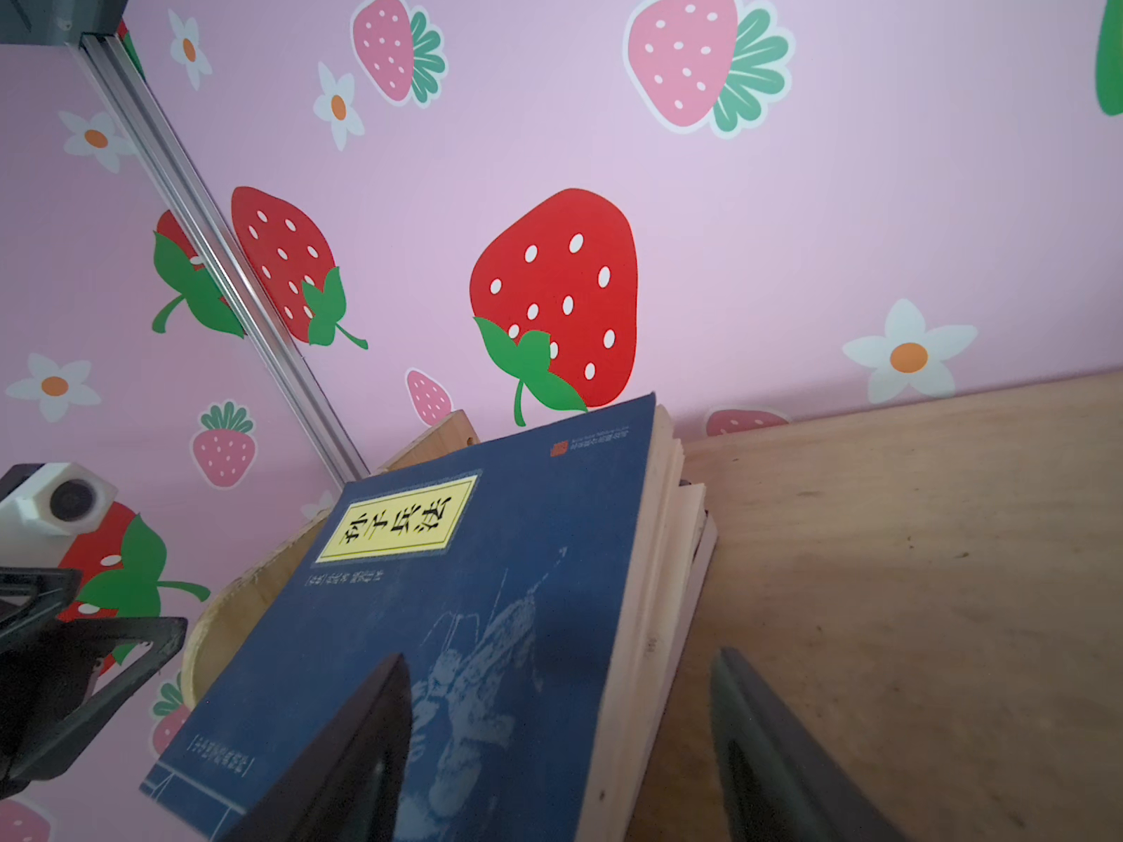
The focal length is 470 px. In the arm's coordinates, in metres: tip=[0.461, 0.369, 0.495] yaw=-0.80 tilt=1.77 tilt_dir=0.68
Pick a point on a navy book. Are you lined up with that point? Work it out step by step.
Navy book: pixel (463, 568)
Going straight down, the gripper lands at: (570, 711)
Gap right in the image ≈ -0.031 m
Gap up in the image ≈ 0.054 m
Image right, in the arm's axes = (cos(yaw), sin(yaw)) = (cos(-0.80), sin(-0.80)) = (0.697, -0.717)
Image up, in the arm's axes = (-sin(yaw), cos(yaw)) = (0.717, 0.697)
Move = gap right · image right + gap up · image up = -0.031 · (0.697, -0.717) + 0.054 · (0.717, 0.697) = (0.017, 0.060) m
Target = tip + move = (0.461, 0.369) + (0.017, 0.060) = (0.478, 0.429) m
Length of the move = √(0.017² + 0.060²) = 0.062 m
Lined up (within 0.02 m)? 0.062 ≥ 0.02, so no
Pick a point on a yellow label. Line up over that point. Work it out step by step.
Yellow label: pixel (407, 521)
Going straight down, the gripper lands at: (570, 711)
Gap right in the image ≈ -0.062 m
Gap up in the image ≈ 0.096 m
Image right, in the arm's axes = (cos(yaw), sin(yaw)) = (cos(-0.80), sin(-0.80)) = (0.697, -0.717)
Image up, in the arm's axes = (-sin(yaw), cos(yaw)) = (0.717, 0.697)
Move = gap right · image right + gap up · image up = -0.062 · (0.697, -0.717) + 0.096 · (0.717, 0.697) = (0.026, 0.111) m
Target = tip + move = (0.461, 0.369) + (0.026, 0.111) = (0.487, 0.480) m
Length of the move = √(0.026² + 0.111²) = 0.114 m
Lined up already (within 0.02 m)? 0.114 ≥ 0.02, so no
